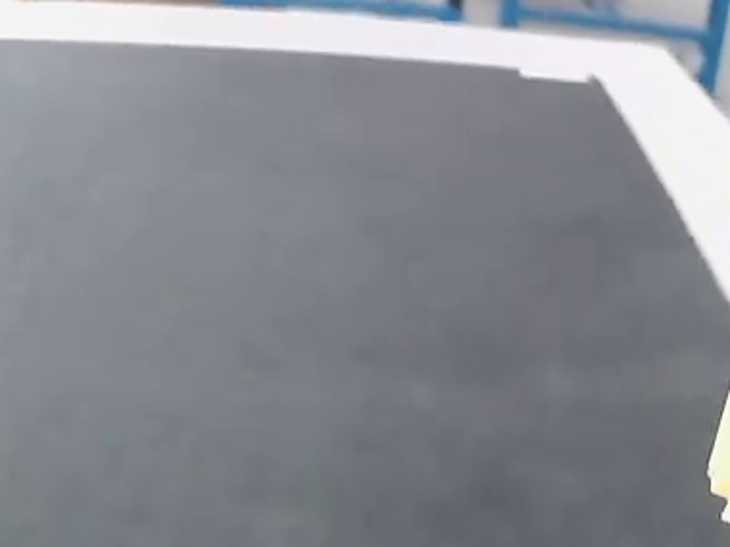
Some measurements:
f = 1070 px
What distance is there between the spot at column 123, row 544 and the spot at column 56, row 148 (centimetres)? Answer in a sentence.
Going straight from the spot at column 123, row 544 to the spot at column 56, row 148 covers 40.6 centimetres.

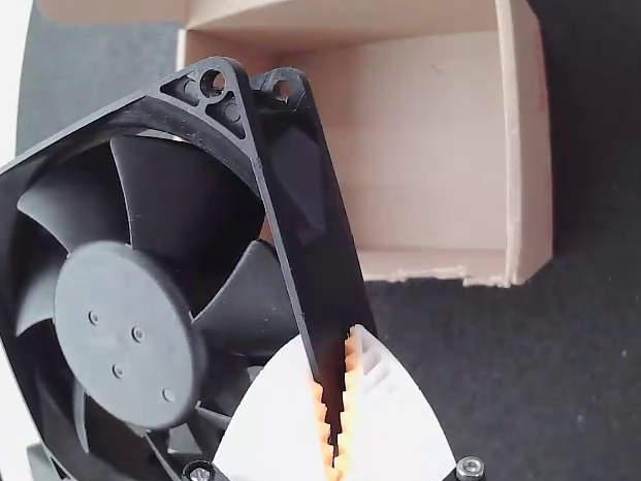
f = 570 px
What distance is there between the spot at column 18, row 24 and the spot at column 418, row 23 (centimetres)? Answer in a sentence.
Going straight from the spot at column 18, row 24 to the spot at column 418, row 23 covers 55.5 centimetres.

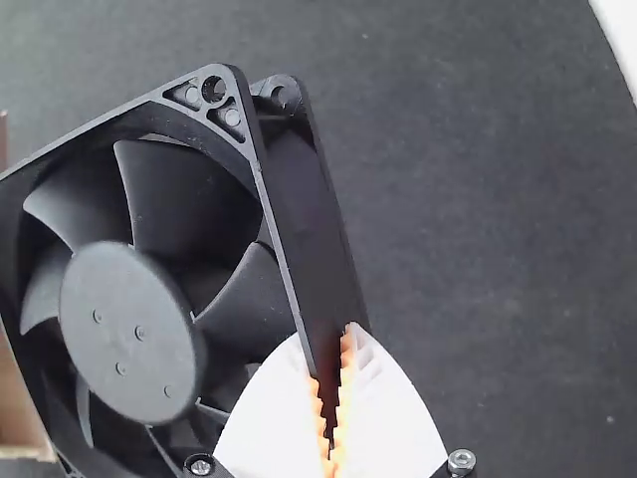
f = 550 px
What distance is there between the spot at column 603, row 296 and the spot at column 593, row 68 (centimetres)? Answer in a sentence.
Going straight from the spot at column 603, row 296 to the spot at column 593, row 68 covers 17.1 centimetres.

